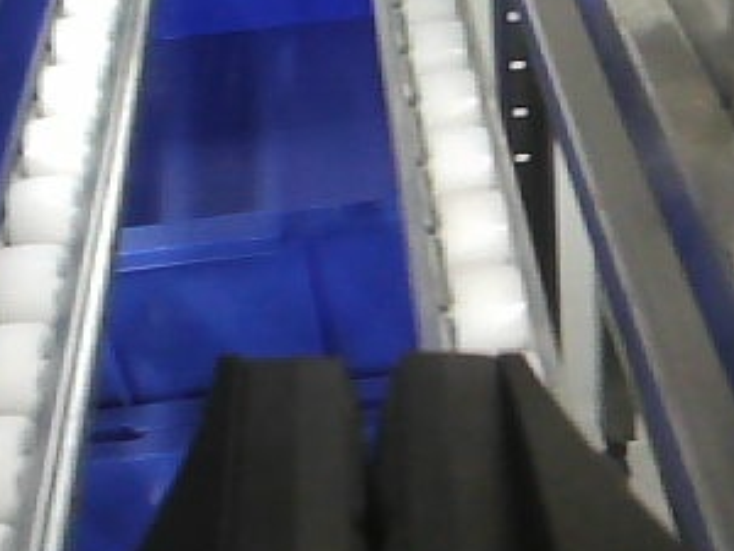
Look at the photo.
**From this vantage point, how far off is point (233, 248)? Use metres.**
Approximately 0.737 metres.

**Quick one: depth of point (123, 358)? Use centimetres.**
About 79.5 centimetres.

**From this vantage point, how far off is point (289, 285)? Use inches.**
About 30.0 inches from the camera.

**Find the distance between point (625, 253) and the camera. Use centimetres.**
Roughly 37.5 centimetres from the viewpoint.

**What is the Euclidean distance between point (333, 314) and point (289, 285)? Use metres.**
Estimated: 0.039 metres.

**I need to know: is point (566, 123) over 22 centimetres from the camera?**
yep

